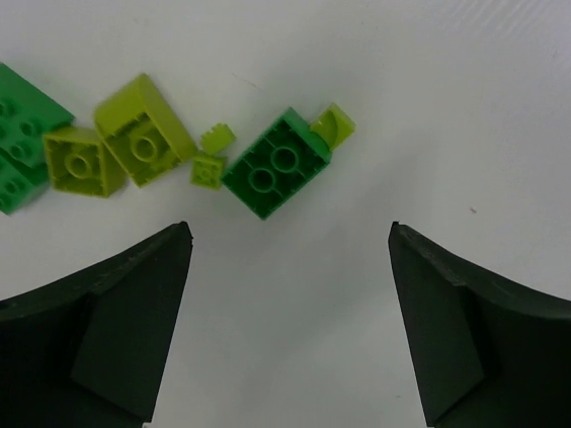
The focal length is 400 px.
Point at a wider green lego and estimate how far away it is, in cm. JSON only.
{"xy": [139, 129], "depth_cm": 19.8}
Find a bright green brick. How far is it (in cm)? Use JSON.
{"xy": [83, 167], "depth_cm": 21.0}
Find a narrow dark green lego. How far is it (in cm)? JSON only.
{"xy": [9, 184], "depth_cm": 21.7}
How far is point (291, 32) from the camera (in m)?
0.184
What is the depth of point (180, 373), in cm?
28.9
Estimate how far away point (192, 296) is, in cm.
25.7
